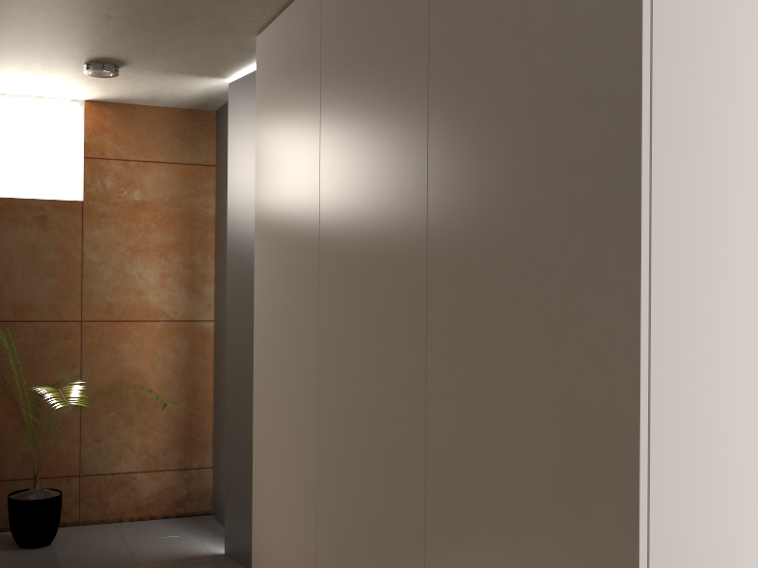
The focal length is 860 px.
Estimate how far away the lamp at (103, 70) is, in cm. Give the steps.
Opposite edges: (83, 68), (119, 70)
Real span ~ 18.1 cm
Span in the image = sqrt((119 - 83)**2 + (70 - 68)**2) = 36 px
Distance from the camera = focal length * real span / span in the image = 860 * 18.1 / 36 = 432.4 cm
